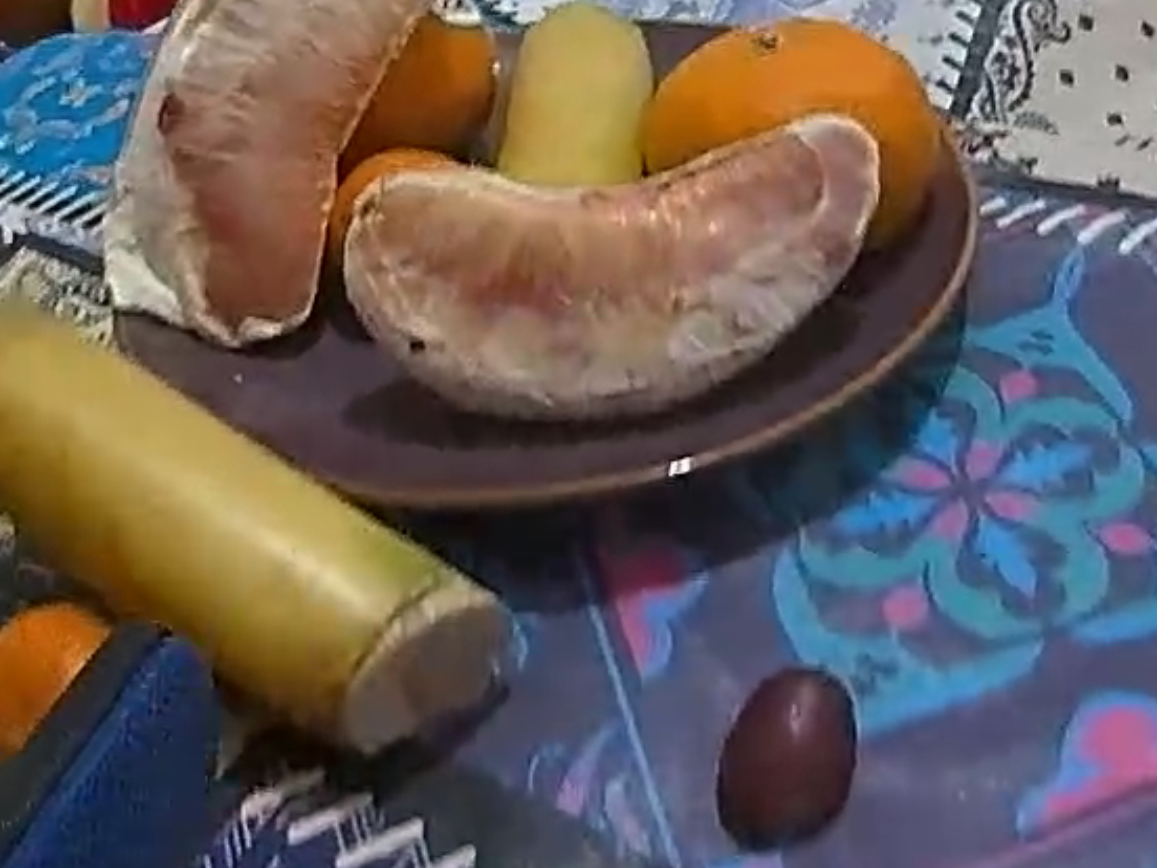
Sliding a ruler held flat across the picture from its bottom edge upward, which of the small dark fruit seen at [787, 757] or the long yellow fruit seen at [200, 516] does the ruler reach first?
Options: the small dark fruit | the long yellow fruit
the small dark fruit
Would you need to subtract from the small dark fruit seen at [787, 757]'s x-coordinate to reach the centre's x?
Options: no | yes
yes
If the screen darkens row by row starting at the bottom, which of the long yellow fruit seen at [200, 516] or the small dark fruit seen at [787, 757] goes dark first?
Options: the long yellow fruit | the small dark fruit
the small dark fruit
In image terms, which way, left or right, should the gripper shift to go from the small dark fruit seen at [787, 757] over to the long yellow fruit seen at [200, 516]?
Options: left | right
left
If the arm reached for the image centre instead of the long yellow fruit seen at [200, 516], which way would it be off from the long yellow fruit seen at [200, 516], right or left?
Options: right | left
right
